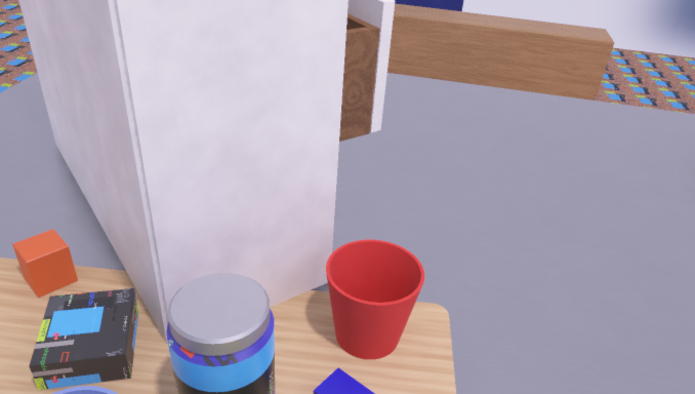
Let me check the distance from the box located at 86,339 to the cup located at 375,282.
About 25.7 centimetres, straight-line.

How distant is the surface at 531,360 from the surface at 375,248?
Approximately 17.9 centimetres.

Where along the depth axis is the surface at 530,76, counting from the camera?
Its depth is about 149.8 centimetres.

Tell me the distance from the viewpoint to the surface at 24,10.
Approximately 66.7 centimetres.

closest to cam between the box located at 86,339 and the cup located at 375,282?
Looks like the box.

